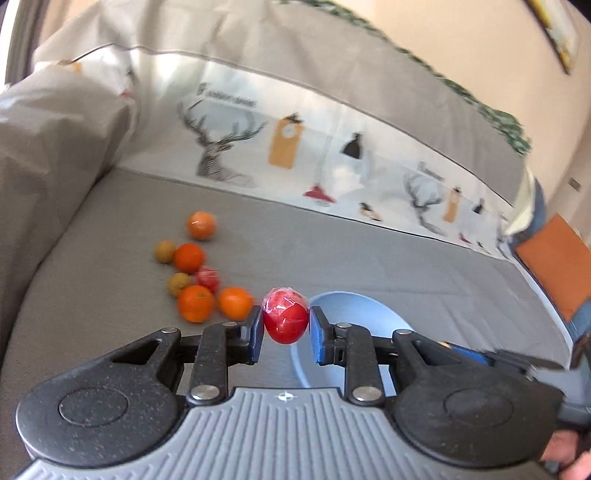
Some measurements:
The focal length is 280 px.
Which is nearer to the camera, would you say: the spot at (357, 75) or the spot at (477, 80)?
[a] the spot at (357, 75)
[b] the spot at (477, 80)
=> a
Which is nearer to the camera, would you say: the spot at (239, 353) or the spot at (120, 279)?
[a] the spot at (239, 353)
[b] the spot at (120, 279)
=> a
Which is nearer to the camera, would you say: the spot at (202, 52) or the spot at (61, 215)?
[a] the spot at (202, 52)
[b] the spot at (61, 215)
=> b
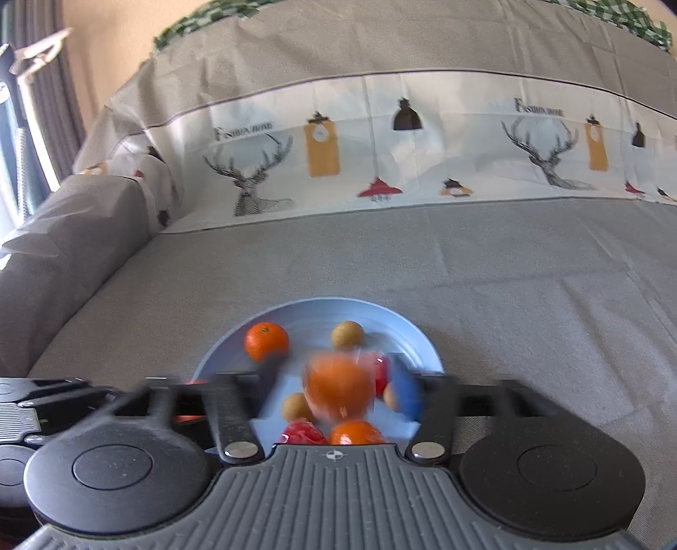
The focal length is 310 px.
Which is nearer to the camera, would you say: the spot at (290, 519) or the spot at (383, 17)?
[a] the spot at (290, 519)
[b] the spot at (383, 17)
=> a
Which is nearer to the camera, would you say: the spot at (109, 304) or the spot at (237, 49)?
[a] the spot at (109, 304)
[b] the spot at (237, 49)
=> a
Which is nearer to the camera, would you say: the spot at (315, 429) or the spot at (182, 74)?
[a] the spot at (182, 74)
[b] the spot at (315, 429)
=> b
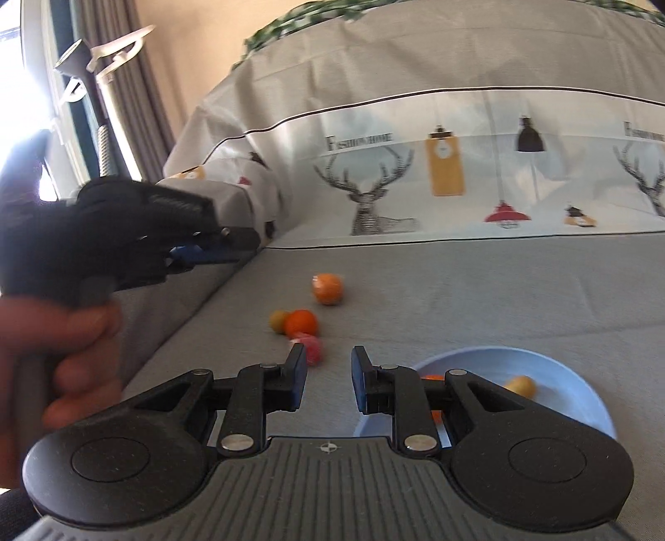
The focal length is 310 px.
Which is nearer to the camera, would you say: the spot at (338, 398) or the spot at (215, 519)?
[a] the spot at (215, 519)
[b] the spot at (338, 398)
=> a
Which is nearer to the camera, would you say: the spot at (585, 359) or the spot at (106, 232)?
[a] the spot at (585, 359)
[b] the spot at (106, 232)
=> b
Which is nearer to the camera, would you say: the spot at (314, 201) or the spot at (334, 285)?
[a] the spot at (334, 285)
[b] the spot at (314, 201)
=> a
